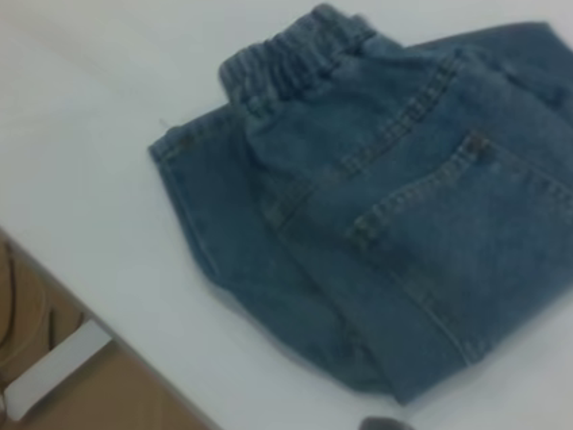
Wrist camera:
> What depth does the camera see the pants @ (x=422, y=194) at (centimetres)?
43.6
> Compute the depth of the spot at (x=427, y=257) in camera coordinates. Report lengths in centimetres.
42.0
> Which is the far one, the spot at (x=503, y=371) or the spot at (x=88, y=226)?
spot at (x=88, y=226)
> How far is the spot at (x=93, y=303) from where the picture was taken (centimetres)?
48.7
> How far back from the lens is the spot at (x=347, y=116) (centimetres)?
47.8
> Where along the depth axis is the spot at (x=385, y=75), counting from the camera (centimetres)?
48.8
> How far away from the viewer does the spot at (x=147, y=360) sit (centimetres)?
46.3
